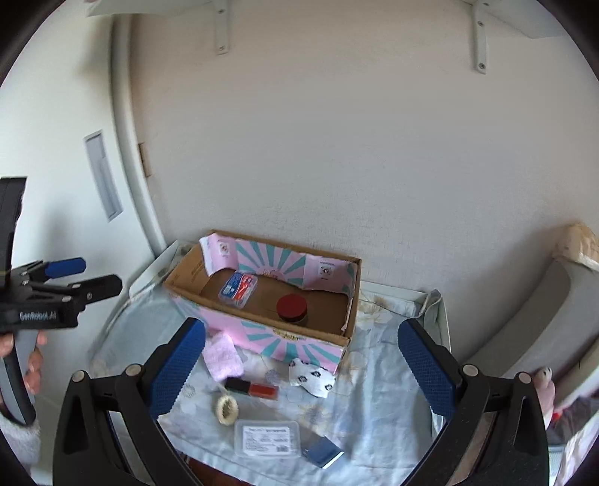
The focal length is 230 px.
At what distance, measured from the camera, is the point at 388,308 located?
41.2cm

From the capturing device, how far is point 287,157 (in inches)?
12.62

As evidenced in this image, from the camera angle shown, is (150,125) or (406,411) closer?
(406,411)

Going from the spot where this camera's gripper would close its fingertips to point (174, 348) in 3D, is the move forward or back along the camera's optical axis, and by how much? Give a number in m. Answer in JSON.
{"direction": "back", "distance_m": 0.053}

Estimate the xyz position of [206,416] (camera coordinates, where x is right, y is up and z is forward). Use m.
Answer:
(-0.133, -0.236, 0.248)

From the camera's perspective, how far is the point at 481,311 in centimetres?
36.6

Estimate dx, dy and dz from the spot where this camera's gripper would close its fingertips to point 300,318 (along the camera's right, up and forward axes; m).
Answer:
(0.001, -0.069, 0.229)

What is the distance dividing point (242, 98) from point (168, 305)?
1.306ft

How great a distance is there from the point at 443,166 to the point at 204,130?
1.223ft

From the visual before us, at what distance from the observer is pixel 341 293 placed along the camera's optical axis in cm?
43.3

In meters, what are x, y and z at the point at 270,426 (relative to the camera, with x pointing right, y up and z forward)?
(-0.037, -0.224, 0.232)

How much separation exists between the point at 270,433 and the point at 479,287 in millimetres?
437

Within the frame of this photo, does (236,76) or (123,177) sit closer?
(236,76)

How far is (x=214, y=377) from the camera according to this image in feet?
0.947

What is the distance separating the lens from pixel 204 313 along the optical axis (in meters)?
0.318

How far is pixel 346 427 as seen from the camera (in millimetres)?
246

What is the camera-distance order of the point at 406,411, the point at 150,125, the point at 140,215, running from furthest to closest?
the point at 140,215, the point at 150,125, the point at 406,411

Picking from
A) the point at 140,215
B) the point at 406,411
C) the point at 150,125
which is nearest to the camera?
the point at 406,411

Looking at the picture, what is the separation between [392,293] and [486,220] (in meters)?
0.226

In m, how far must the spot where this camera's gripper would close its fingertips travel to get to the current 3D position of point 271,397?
0.229

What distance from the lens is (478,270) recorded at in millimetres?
325

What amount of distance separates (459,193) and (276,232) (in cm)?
31.4

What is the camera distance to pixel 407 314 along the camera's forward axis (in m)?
0.397

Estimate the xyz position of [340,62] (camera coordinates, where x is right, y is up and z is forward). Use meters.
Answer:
(0.053, 0.244, 0.216)

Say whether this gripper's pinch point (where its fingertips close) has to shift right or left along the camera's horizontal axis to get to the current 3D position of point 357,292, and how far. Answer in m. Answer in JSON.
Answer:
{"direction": "right", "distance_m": 0.083}

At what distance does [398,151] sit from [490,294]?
1.129ft
